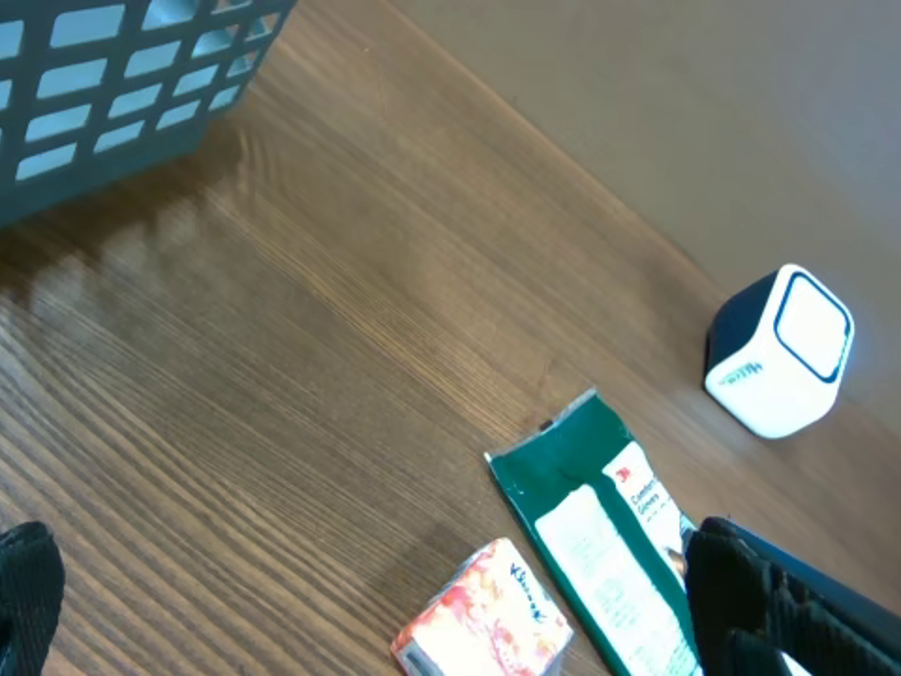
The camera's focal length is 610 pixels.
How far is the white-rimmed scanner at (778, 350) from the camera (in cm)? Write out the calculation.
Actual size ≈ 11.9 cm
Edge pixels: (729, 301), (832, 404)
Size in the image = √((832 - 729)² + (404 - 301)²) = 146 px
Distance = focal length · actual size / size in the image = 610 · 11.9 / 146 = 49.7 cm
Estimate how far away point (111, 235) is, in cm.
30.2
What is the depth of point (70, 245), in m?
0.29
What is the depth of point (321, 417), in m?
0.31
